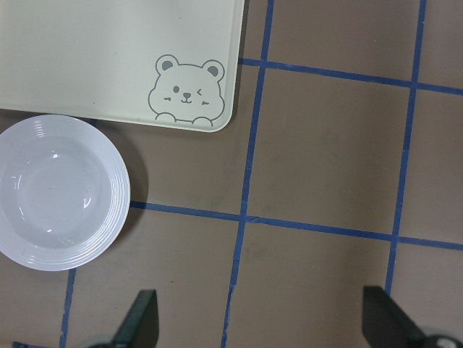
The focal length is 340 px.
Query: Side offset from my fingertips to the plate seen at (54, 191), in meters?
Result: 0.28 m to the left
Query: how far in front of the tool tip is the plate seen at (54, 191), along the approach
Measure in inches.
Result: 14 in
